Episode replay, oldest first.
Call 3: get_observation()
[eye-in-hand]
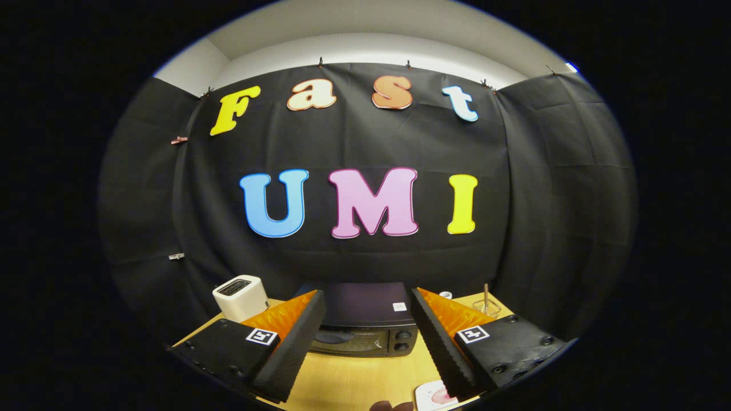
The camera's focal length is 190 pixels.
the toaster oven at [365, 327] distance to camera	12.9 inches
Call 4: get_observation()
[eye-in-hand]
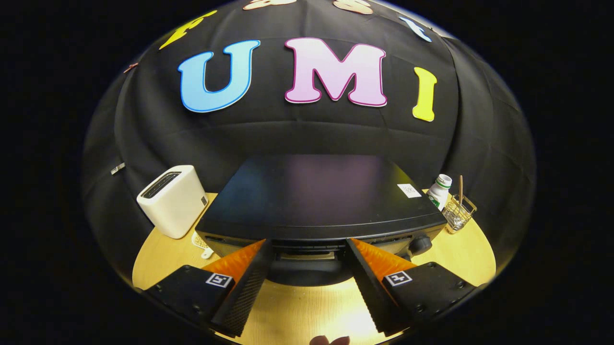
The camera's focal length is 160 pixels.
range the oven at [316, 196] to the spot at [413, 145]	23.8 inches
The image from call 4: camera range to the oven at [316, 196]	8.0 inches
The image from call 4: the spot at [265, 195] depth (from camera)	8.0 inches
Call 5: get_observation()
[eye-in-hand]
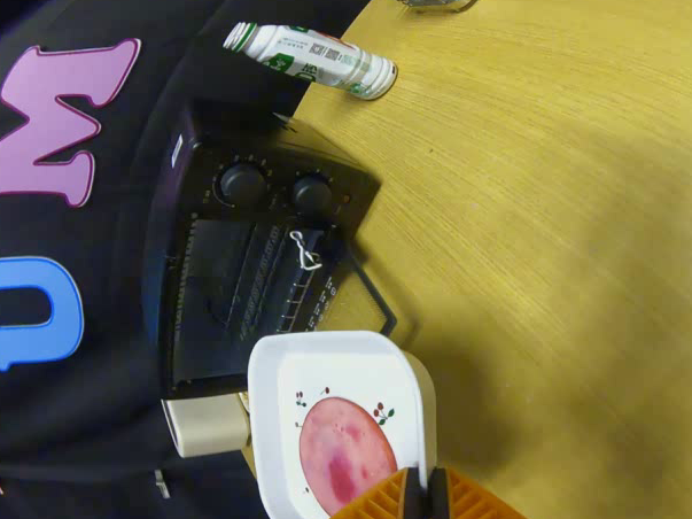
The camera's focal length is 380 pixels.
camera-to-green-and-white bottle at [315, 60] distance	12.9 inches
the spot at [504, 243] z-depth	10.5 inches
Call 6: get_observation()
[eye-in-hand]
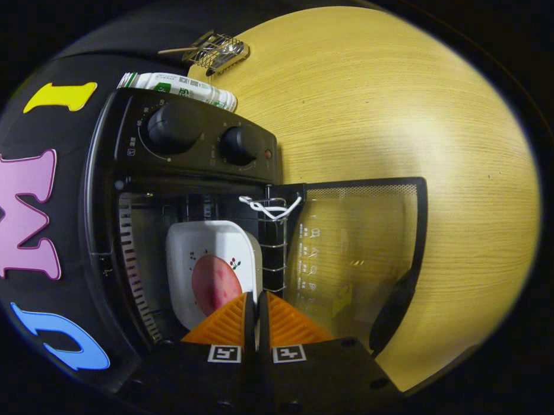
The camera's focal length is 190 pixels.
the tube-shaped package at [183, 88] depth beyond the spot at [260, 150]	1.2 inches
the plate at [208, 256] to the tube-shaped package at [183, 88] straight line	9.9 inches
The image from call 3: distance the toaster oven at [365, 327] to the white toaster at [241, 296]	17.5 inches
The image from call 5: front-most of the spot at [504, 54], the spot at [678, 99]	the spot at [678, 99]
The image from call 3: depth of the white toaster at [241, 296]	17.9 inches
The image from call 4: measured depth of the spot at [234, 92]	15.4 inches
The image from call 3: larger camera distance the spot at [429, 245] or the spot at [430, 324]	the spot at [429, 245]
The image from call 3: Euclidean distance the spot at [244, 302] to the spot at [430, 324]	26.0 inches
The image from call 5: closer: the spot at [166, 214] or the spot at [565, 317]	the spot at [565, 317]
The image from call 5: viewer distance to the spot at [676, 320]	6.3 inches
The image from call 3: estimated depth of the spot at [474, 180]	30.6 inches
